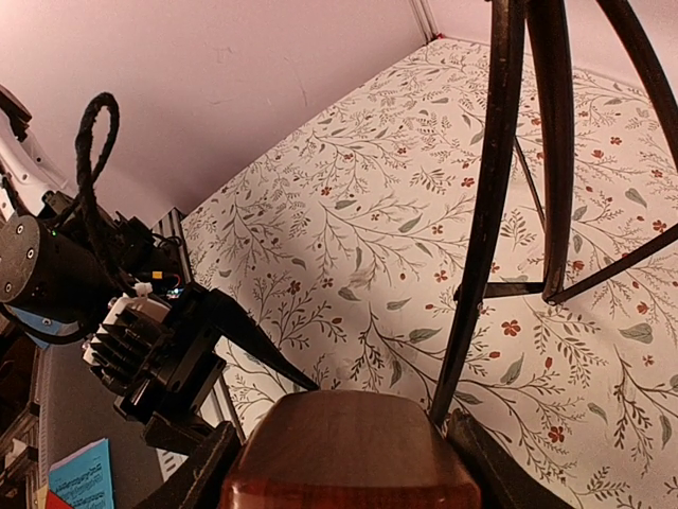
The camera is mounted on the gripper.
Guess how far pixel (29, 179) is from the lens.
(1) 10 centimetres (2) 37 centimetres (3) 24 centimetres (4) 16 centimetres
Answer: 3
What distance separates pixel (144, 44) from the camera?
(1) 551 centimetres (2) 53 centimetres (3) 115 centimetres (4) 252 centimetres
Answer: 2
How distant is pixel (238, 282) from pixel (144, 44)?
(1) 5 centimetres (2) 48 centimetres (3) 22 centimetres (4) 10 centimetres
Answer: 2
camera to pixel (186, 133) distance pls
(1) 67 centimetres (2) 142 centimetres
Answer: 1
Please determine how far apart pixel (331, 310) and pixel (286, 311) are.
(1) 2 centimetres (2) 6 centimetres (3) 3 centimetres
Answer: 2
I need the actual distance from pixel (451, 151) to pixel (29, 179), not the on-screen one.
(1) 73 centimetres (2) 50 centimetres (3) 156 centimetres (4) 107 centimetres
Answer: 2
Between pixel (331, 310) and pixel (451, 151), how much farther out is the latter?
(1) 3 centimetres (2) 7 centimetres (3) 2 centimetres
Answer: 2
Is it pixel (238, 282) or pixel (286, 311) that's closer to the camera?
(1) pixel (286, 311) (2) pixel (238, 282)
Answer: 1
